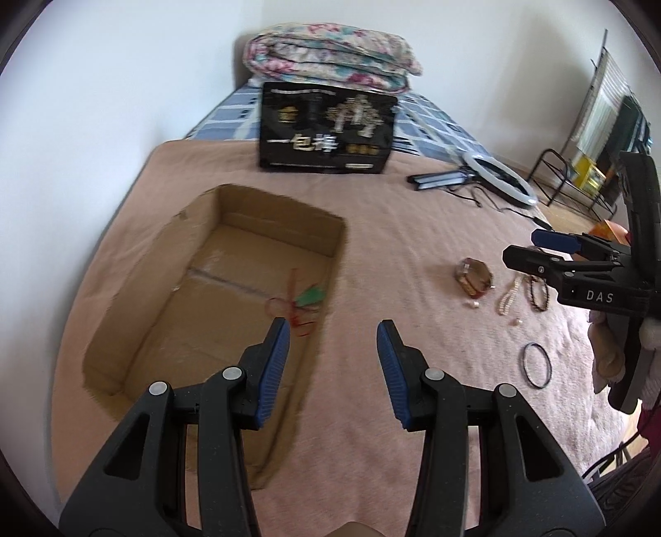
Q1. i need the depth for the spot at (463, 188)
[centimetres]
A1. Approx. 49 cm

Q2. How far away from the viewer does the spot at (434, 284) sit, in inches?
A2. Approx. 12 in

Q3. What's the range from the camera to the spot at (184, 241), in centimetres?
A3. Approx. 24 cm

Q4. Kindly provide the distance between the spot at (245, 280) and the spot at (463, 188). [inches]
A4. Approx. 19 in

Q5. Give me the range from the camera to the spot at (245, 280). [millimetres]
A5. Approx. 258 mm

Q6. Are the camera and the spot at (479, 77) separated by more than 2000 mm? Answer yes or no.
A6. No

